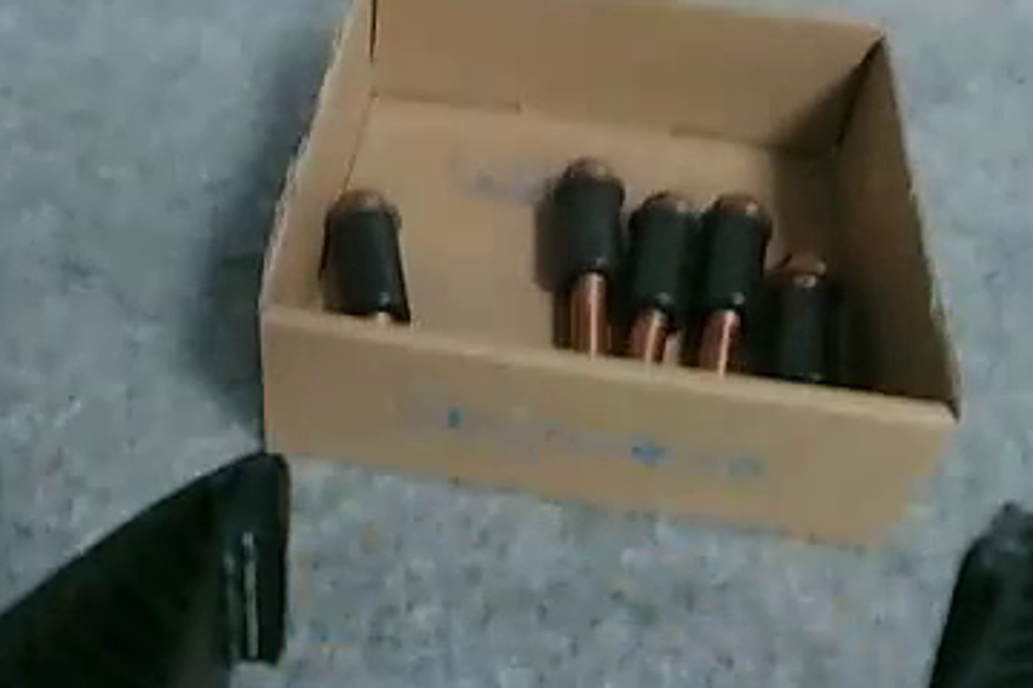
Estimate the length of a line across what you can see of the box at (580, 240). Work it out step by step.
Real size ≈ 16.0 cm
Edges: (283, 193), (940, 298)
Apparent size = √((940 - 283)² + (298 - 193)²) = 665 px
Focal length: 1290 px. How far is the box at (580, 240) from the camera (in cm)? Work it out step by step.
Depth = focal length · real size / apparent size = 1290 · 16.0 / 665 = 31.0 cm
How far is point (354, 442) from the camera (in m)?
0.316
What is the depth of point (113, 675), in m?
0.096
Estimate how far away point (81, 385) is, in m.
0.335
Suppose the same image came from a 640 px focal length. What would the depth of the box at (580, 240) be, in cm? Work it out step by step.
Depth = focal length · real size / apparent size = 640 · 16.0 / 665 = 15.4 cm
